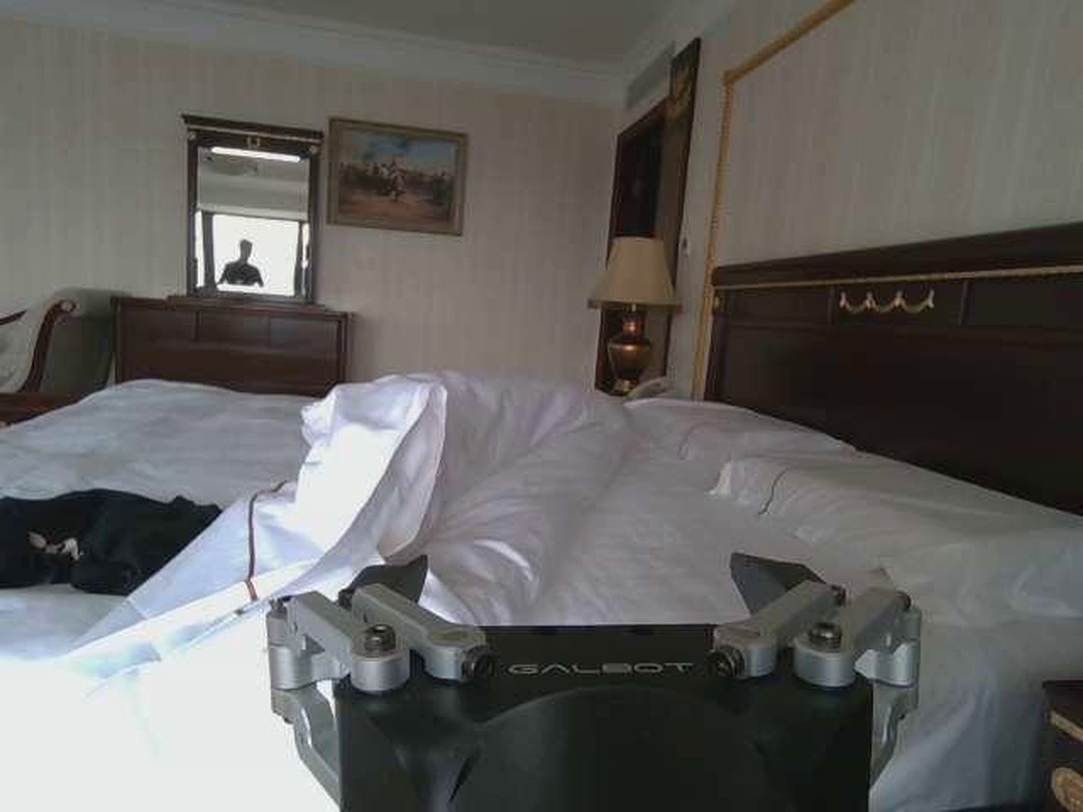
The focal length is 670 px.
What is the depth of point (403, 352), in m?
4.157
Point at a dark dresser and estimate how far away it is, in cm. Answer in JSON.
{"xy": [220, 342], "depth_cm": 348.7}
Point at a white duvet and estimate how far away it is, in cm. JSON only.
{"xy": [547, 516], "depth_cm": 99.2}
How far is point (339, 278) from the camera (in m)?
4.011
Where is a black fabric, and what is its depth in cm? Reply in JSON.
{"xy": [126, 533], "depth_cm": 78.5}
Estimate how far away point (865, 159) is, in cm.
188.6
